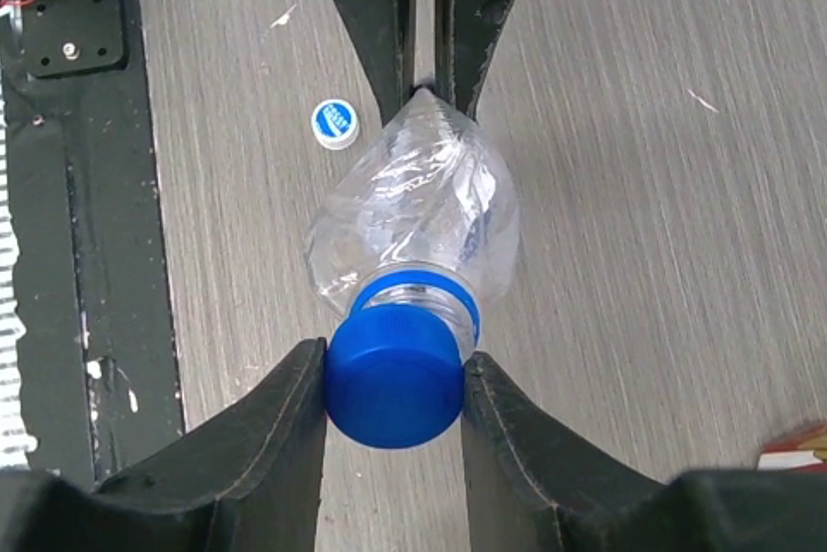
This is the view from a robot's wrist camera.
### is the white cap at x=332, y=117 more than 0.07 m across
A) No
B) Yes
A

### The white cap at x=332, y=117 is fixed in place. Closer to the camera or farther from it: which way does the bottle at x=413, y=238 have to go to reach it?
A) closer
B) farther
B

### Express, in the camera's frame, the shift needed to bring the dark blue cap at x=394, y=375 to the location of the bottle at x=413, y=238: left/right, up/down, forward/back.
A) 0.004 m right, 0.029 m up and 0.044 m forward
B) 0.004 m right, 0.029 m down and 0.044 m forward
A

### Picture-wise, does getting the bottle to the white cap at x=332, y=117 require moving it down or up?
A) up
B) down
A

